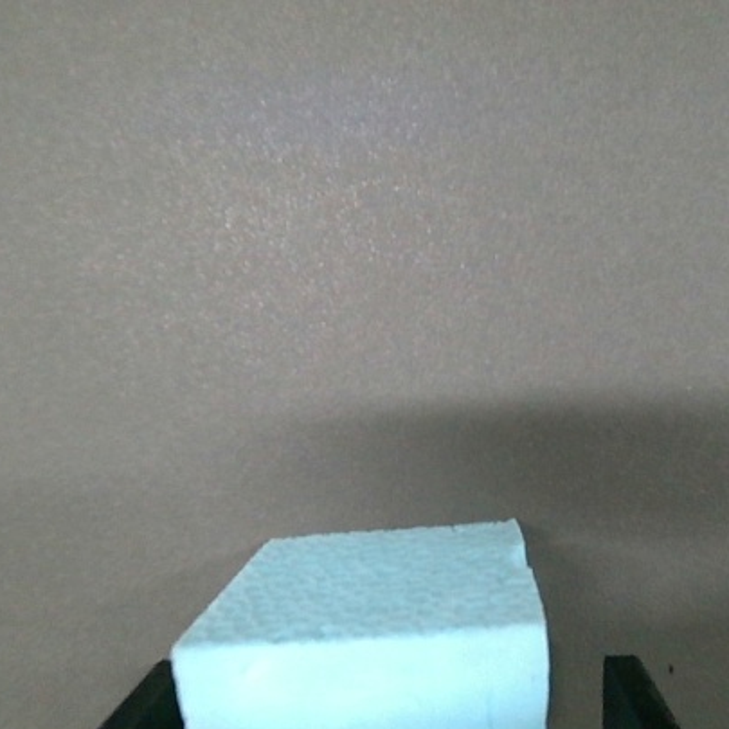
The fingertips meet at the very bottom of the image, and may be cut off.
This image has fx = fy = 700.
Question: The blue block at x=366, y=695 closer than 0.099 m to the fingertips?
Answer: yep

